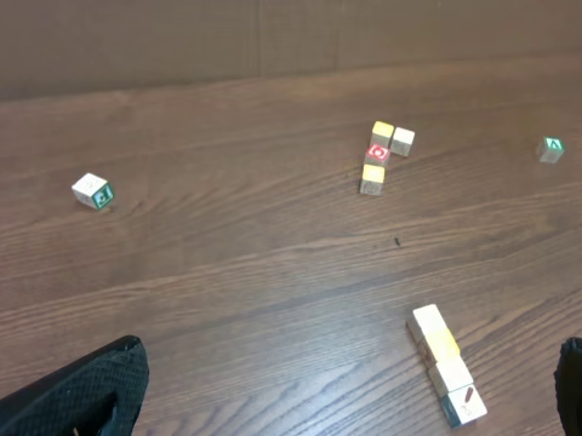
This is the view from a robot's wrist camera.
| the small wooden block seen at (463, 407) fingertip range | 35 cm |
